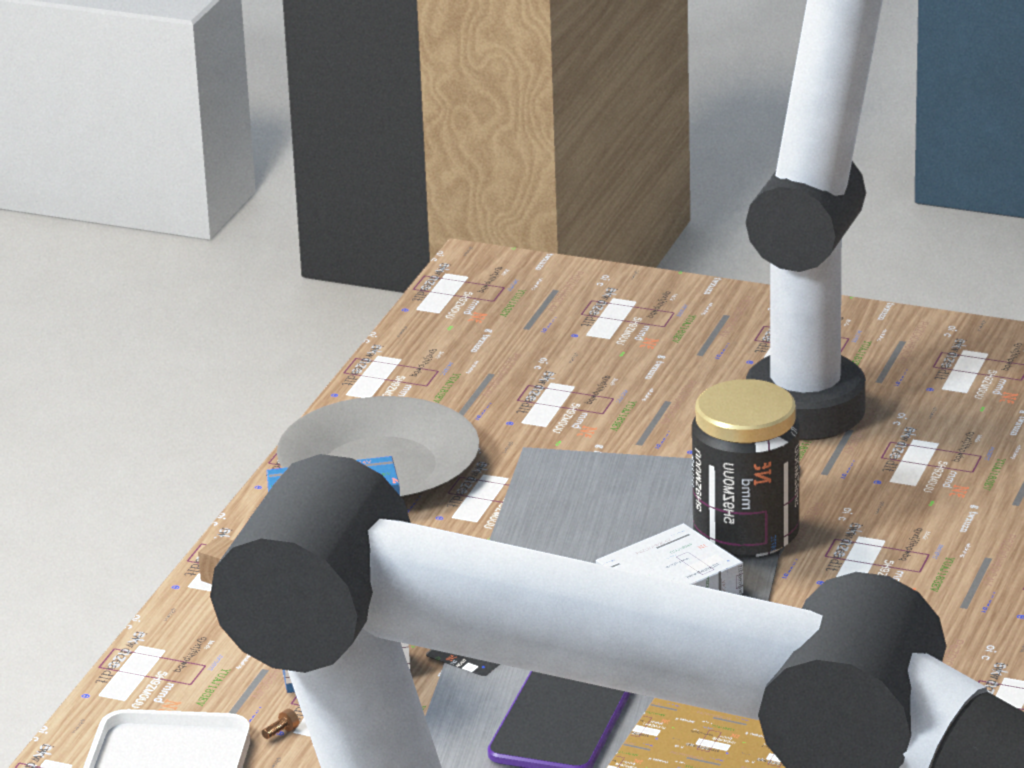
the plate at pixel (384, 430) distance to camera = 3.12 m
real distance the jar at pixel (746, 467) to the phone at pixel (556, 723) = 0.27 m
distance from camera to the bolt at pixel (283, 722) = 2.76 m
the bolt at pixel (283, 722)–the plate at pixel (384, 430) distance = 0.42 m
distance pixel (794, 425) to pixel (730, 732) = 0.30 m
measured distance pixel (493, 693) to pixel (209, 740) = 0.21 m
the jar at pixel (746, 467) z-depth = 2.90 m
straight-line distance pixel (238, 158) to pixel (613, 692) = 2.22 m
